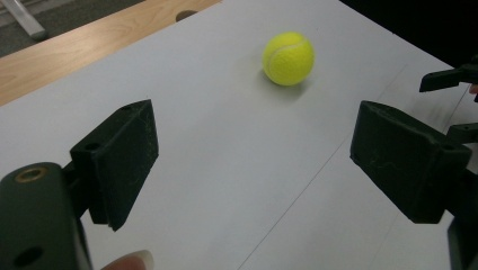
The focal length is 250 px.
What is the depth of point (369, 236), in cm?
25.0
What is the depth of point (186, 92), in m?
0.31
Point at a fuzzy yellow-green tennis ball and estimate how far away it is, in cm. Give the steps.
Position in the image: (288, 55)
Edges: (288, 32), (288, 84)
Size in pixels = 84 - 32 = 52 px
Actual size ≈ 6.4 cm
Depth = focal length × actual size / size in pixels = 250 × 6.4 / 52 = 30.8 cm
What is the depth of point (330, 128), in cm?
31.3
